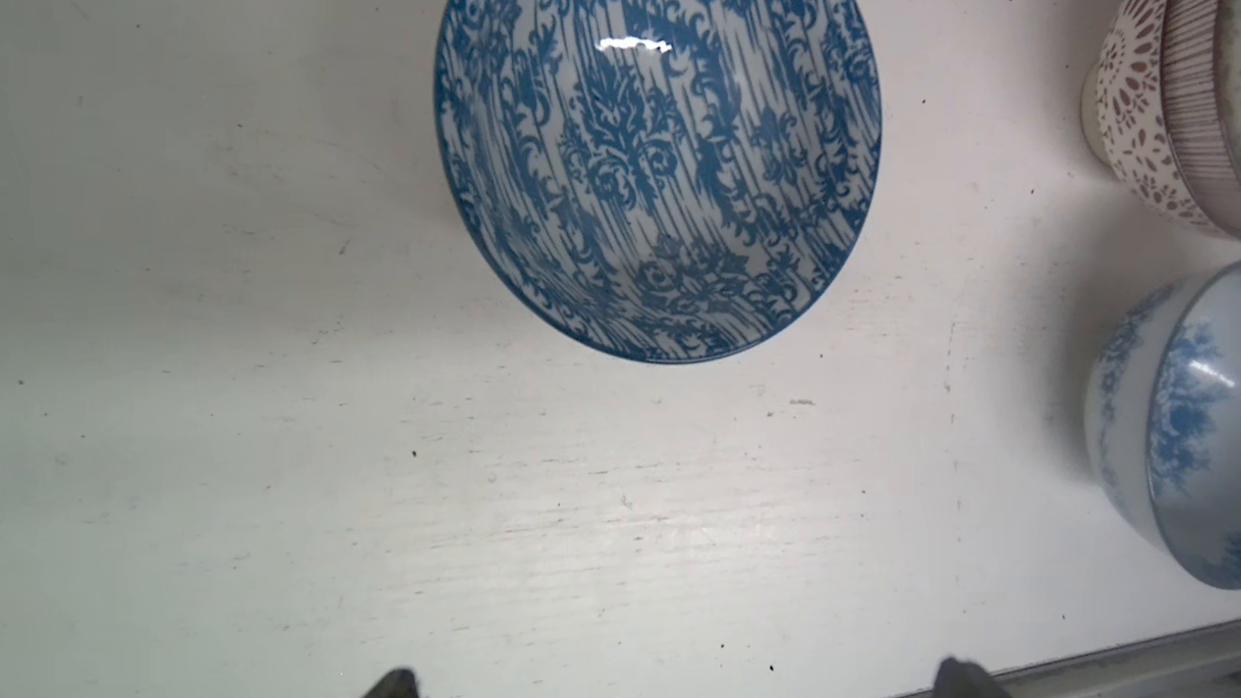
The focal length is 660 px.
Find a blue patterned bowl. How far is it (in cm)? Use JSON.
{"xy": [657, 102], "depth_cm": 21.2}
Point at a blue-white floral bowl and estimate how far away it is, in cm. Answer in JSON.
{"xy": [1221, 393], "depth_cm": 29.4}
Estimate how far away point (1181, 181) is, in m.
0.23
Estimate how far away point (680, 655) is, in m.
0.24
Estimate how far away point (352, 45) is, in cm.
19.1
